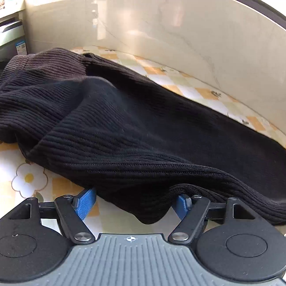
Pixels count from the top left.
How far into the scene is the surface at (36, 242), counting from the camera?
That's 4.6 cm.
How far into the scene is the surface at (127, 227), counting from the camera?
That's 15.1 cm.
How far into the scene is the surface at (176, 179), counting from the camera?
That's 12.2 cm.
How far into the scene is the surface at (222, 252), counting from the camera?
That's 4.5 cm.
